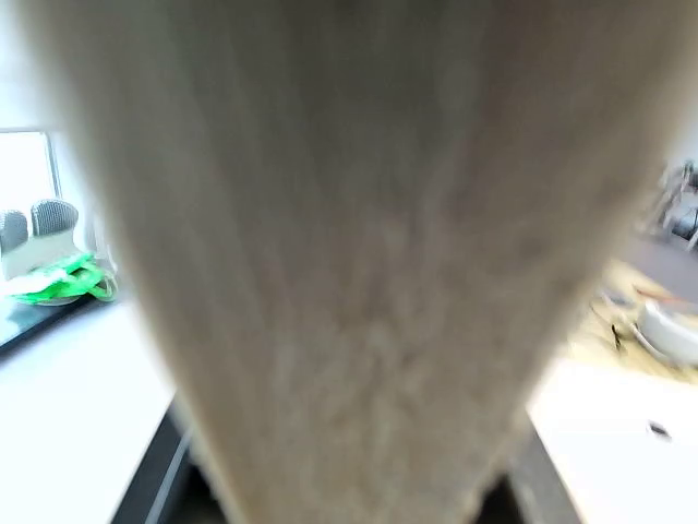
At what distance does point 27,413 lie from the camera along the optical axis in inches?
11.73

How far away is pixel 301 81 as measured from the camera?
0.03m

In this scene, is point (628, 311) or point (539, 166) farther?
point (628, 311)

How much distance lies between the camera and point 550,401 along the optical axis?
44.6 centimetres

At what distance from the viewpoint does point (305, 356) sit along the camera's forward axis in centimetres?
4.6

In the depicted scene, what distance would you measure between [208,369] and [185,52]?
0.04 meters

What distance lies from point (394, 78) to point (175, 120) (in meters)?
0.02

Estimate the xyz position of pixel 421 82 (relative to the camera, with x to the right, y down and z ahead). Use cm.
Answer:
(0.8, -1.9, 3.4)

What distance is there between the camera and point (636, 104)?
1.34 inches

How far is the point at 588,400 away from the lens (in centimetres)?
46.2

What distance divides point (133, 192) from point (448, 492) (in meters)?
0.06

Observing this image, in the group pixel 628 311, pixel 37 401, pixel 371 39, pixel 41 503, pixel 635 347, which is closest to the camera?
pixel 371 39

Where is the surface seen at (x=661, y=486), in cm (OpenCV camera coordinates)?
(34.3, 23.5, 35.4)

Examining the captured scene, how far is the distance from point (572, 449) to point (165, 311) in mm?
484

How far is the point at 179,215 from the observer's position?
3.8cm

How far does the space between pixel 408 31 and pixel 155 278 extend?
39 millimetres

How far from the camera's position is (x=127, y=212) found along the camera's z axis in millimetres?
38

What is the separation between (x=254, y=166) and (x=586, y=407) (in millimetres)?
564

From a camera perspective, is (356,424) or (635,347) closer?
(356,424)

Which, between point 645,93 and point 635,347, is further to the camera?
point 635,347

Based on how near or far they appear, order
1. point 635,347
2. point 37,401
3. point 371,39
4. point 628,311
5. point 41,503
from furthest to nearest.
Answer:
point 628,311, point 635,347, point 37,401, point 41,503, point 371,39

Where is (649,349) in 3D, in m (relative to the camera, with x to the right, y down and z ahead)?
(0.577, 0.152, 0.630)

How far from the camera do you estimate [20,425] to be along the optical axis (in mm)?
287
